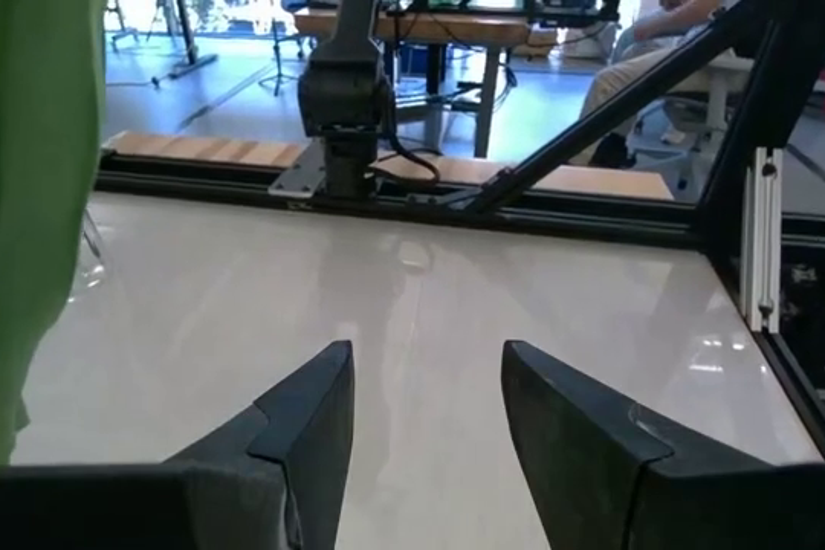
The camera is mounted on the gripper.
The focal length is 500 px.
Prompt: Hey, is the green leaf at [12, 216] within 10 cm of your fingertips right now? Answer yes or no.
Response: yes

